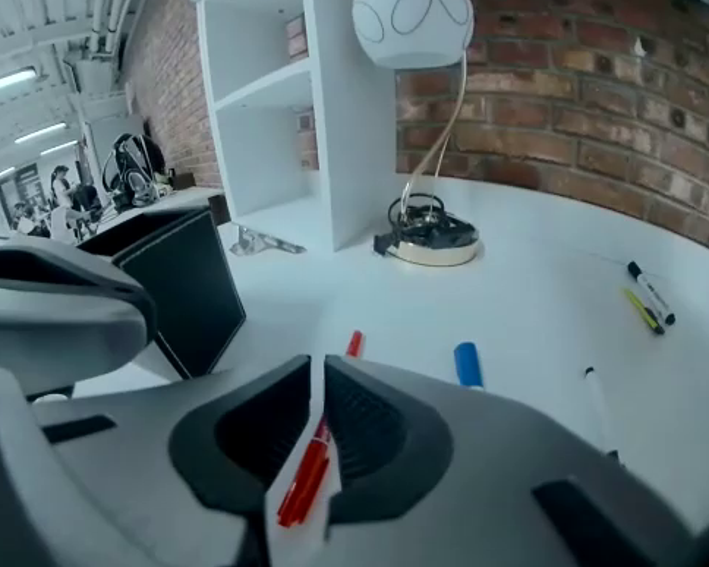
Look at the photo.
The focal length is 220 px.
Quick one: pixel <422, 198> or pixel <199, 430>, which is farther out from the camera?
The more distant is pixel <422, 198>.
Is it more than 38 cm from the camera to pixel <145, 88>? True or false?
true
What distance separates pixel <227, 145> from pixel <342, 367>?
Straight line: 46.2 cm.
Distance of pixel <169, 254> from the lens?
Somewhere near 10.2 cm.
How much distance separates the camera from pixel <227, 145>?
I'd say 33.9 cm.
